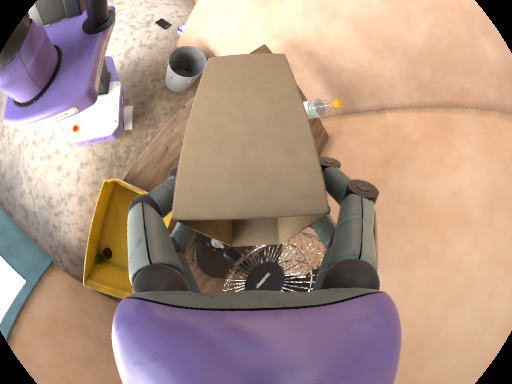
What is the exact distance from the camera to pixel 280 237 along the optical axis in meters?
0.19

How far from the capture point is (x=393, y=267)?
31.6 centimetres

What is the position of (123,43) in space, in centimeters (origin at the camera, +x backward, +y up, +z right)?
(-66.6, 106.5, -95.0)

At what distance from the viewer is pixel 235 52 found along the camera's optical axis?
801 mm

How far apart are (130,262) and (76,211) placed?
129.3cm

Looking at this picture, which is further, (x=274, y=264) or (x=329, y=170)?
(x=274, y=264)

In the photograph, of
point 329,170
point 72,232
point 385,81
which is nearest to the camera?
point 329,170

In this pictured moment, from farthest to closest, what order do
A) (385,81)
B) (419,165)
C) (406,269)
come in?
1. (385,81)
2. (419,165)
3. (406,269)

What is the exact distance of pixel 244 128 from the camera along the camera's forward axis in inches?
2.98

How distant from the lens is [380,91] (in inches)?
22.05

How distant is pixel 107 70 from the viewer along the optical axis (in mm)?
497

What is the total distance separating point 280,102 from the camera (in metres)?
0.08

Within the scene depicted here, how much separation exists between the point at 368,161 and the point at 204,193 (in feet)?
2.19

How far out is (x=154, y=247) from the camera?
0.05 metres

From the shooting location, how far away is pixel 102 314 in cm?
63.0

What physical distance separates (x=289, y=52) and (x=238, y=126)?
89.1 centimetres

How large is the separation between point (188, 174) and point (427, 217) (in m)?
0.55

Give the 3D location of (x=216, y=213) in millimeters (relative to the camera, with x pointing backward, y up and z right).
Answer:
(-62, -8, -14)

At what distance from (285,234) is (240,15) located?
99.9 centimetres

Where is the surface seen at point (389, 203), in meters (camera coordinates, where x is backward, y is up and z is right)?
(-0.419, -0.034, 0.400)

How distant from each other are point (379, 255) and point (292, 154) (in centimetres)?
46.4

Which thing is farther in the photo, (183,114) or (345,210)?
(183,114)

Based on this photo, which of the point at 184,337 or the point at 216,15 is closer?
the point at 184,337
